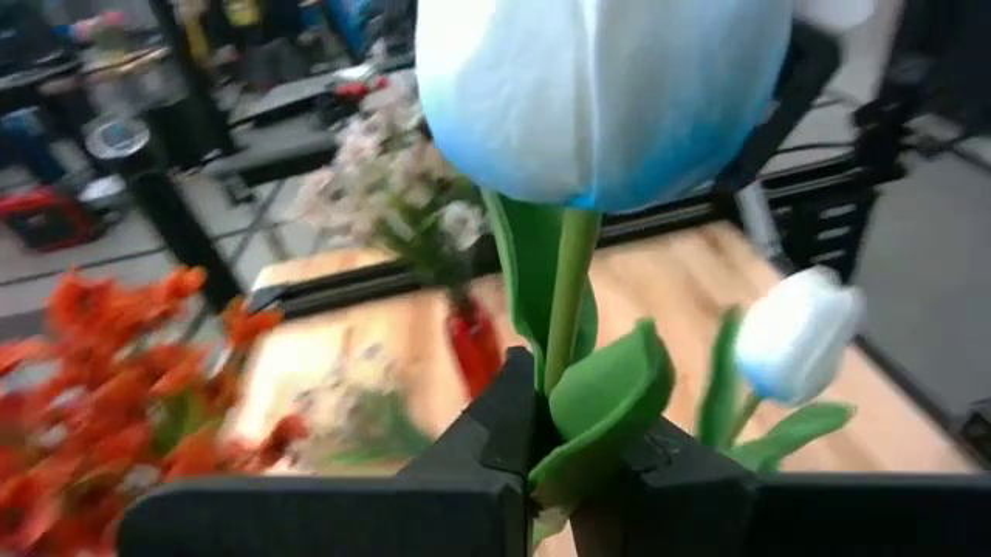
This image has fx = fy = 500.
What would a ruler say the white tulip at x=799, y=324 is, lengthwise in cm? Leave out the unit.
4.5

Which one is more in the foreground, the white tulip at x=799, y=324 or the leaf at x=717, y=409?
white tulip

